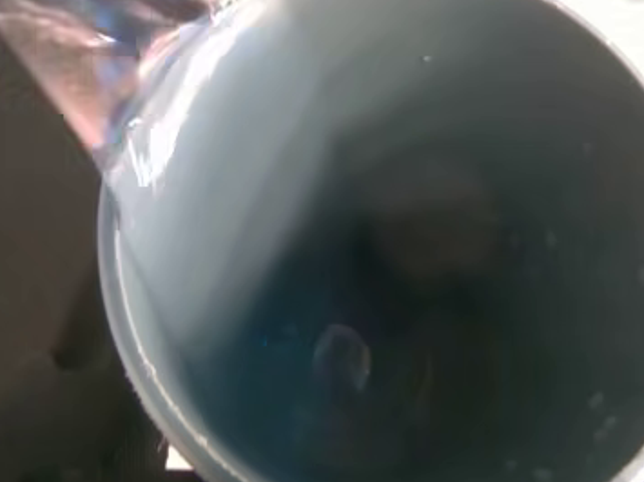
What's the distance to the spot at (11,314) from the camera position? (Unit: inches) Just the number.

12.9

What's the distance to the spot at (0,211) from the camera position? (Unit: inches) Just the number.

11.6

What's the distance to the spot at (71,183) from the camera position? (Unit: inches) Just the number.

13.2

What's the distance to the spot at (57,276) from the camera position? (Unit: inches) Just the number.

13.9

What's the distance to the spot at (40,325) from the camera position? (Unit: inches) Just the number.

14.0

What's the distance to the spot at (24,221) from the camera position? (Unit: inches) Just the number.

12.3

